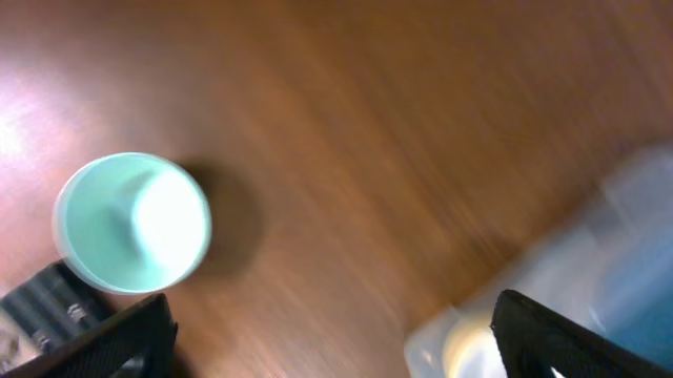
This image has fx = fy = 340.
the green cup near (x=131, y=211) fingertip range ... 303 mm
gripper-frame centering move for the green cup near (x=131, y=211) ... left: 197 mm, down: 90 mm
